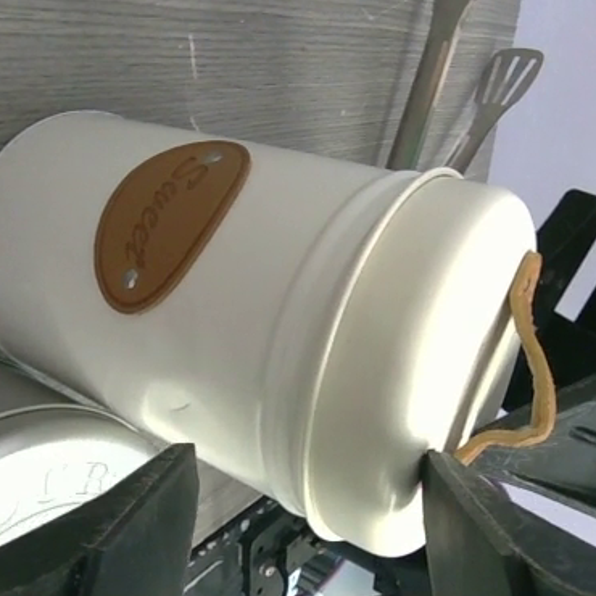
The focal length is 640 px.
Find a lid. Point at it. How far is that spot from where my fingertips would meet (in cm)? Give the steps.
Where the fingertips would meet: pixel (304, 459), depth ≈ 14.9 cm
Lid: pixel (422, 351), depth ≈ 13.8 cm
Ahead = object depth − fingertip depth = 13.8 − 14.9 = -1.1 cm
Right of the fingertips ≈ 2.6 cm
Down from the fingertips ≈ -2.5 cm
Straight-line distance = √(ahead² + right² + down²) = √((-1.1)² + 2.6² + (-2.5)²) = 3.8 cm
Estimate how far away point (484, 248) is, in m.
0.15
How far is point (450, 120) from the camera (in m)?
0.48
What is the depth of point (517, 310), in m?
0.17
